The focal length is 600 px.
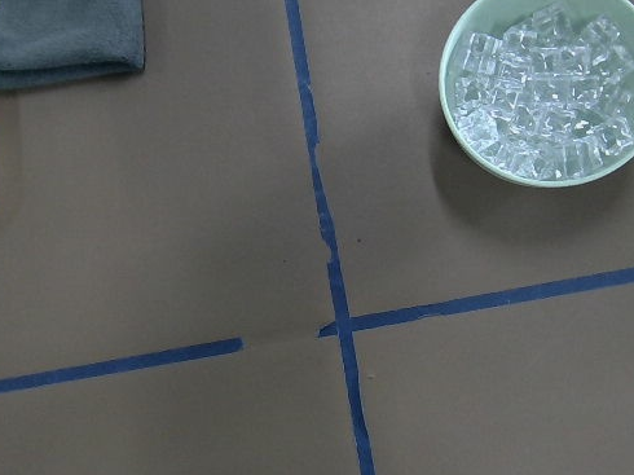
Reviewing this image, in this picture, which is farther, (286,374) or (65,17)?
(65,17)

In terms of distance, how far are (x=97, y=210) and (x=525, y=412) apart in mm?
334

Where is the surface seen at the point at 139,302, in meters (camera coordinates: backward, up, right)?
(-0.432, -0.047, -0.127)

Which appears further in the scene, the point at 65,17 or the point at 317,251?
the point at 65,17

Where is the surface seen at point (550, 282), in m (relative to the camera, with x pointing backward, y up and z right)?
(-0.401, -0.031, 0.159)

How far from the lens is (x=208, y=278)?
1.407ft

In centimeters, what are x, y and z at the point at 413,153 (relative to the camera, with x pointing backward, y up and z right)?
(-42.5, 6.0, 6.9)

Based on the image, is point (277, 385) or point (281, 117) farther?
point (281, 117)

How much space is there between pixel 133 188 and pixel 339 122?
158mm

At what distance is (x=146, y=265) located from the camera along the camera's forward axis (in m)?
0.436

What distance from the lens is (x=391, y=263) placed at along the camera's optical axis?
1.362 feet

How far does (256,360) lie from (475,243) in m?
0.172

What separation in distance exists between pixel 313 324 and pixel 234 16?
9.35 inches

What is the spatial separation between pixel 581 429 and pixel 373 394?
13.8 cm

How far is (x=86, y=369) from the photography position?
43.0cm

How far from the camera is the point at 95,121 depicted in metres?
0.457

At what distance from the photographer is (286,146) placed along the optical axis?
43.7 cm

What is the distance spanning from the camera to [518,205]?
41.1cm

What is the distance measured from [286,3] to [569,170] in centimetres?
23.8

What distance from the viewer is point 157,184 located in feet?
1.456

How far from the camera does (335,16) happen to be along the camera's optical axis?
1.466 ft
